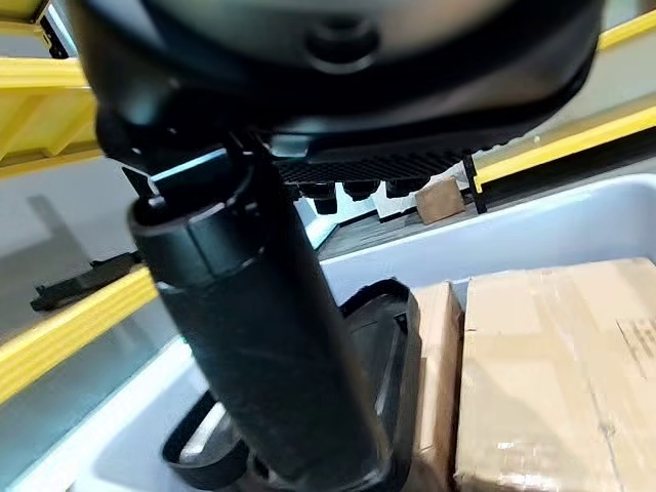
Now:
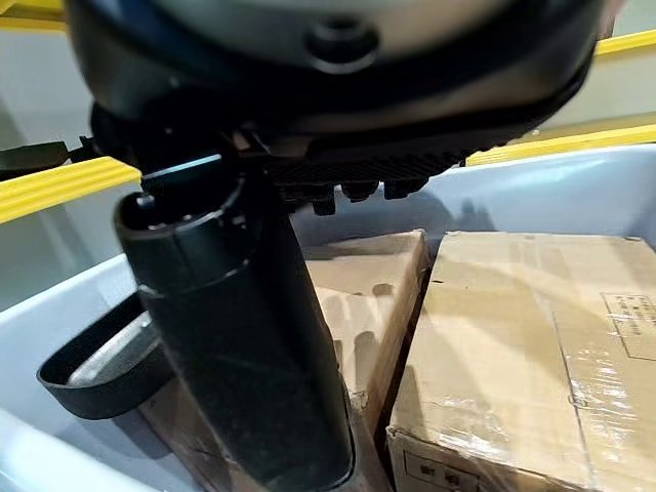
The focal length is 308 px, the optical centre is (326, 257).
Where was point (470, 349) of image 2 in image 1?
[512, 392]
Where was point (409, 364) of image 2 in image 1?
[462, 413]
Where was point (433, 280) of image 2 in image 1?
[467, 329]
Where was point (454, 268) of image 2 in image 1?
[484, 314]
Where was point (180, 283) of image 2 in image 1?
on the gripper
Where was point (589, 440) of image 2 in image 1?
[621, 464]
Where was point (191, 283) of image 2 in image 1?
on the gripper
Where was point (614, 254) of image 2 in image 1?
[624, 279]
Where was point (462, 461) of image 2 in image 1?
out of view
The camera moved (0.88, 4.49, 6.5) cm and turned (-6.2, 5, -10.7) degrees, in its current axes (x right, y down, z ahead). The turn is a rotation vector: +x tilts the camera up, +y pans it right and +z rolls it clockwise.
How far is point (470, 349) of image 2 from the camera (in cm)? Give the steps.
Same point in image 1: (512, 392)
Lens distortion: small
Corrected for the turn = (512, 392) rotated by (6.2, -5, 10.7) degrees = (448, 376)
Disparity in y = 376 − 349 = 27 px
Pixels from centre = 376 − 257 = 119 px
Depth = (focal length × move down − pixels from centre × move ahead) / disparity = (308 × 4.49 − 119 × 6.5) / 27 = (1382.92 − 773.5) / 27 = 609.42 / 27 = 22.6 cm
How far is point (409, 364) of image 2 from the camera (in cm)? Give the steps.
Same point in image 1: (462, 413)
Lens distortion: small
Corrected for the turn = (462, 413) rotated by (6.2, -5, 10.7) degrees = (400, 388)
Disparity in y = 388 − 364 = 24 px
Pixels from centre = 388 − 257 = 131 px
Depth = (focal length × move down − pixels from centre × move ahead) / disparity = (308 × 4.49 − 131 × 6.5) / 24 = (1382.92 − 851.5) / 24 = 531.42 / 24 = 22.1 cm
